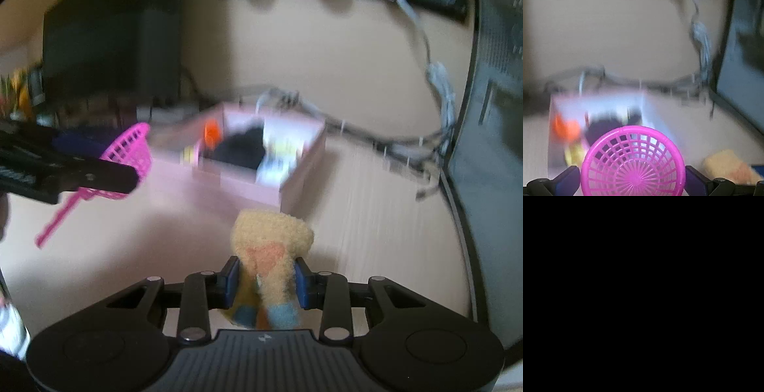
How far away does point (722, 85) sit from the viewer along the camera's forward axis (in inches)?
19.94

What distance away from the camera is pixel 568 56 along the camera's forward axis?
1.450 ft

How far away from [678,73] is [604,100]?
26.0cm

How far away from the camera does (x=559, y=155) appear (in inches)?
10.57

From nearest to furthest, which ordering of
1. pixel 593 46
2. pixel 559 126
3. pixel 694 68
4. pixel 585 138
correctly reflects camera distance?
1. pixel 585 138
2. pixel 559 126
3. pixel 593 46
4. pixel 694 68

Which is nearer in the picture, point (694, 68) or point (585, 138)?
point (585, 138)

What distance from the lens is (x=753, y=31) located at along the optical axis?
40.3 cm

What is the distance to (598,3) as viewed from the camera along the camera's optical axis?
1.356ft

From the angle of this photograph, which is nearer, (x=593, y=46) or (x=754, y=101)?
(x=754, y=101)

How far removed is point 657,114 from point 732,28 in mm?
300

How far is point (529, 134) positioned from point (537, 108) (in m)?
0.07

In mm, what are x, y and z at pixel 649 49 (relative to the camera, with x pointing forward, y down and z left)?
(508, -124, -15)

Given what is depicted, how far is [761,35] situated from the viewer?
14.89 inches

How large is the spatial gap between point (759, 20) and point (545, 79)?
1.671 feet

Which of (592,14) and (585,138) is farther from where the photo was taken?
(592,14)

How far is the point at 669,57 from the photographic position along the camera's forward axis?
54.1 cm

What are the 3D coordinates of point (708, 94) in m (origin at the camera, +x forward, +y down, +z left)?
(0.571, -0.014, -0.190)

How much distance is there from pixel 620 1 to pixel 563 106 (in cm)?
26.5

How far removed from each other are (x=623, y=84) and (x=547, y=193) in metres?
0.44

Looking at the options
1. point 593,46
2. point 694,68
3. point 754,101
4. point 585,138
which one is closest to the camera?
point 585,138

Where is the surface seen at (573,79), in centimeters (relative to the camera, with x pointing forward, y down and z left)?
(46.6, -4.6, 16.7)

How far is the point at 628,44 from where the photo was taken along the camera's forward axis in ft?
1.59

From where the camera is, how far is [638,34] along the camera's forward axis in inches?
18.90
